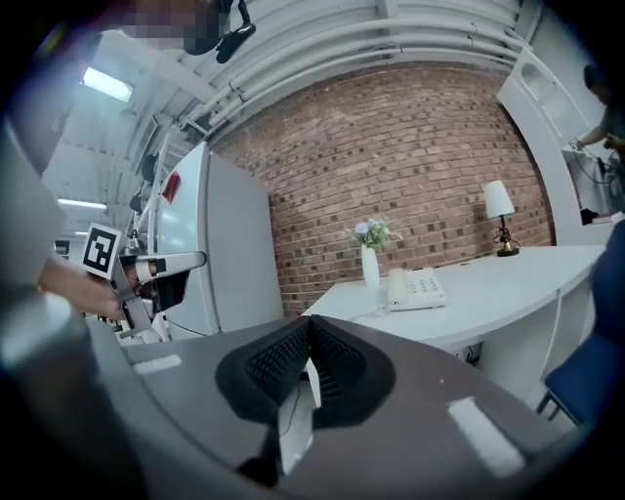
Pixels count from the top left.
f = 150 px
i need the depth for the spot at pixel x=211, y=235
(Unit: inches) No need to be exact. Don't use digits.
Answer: twenty-one inches
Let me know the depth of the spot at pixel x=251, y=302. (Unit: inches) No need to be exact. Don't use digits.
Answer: twenty-seven inches
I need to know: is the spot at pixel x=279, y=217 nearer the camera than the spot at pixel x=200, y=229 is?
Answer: no
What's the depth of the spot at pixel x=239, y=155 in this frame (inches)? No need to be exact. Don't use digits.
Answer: fifty inches
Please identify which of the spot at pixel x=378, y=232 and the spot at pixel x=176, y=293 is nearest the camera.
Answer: the spot at pixel x=176, y=293
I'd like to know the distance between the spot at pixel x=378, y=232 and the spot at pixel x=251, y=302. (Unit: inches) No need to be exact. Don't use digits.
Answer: twenty-seven inches
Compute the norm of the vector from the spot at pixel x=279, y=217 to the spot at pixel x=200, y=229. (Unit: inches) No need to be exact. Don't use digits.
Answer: twenty-four inches
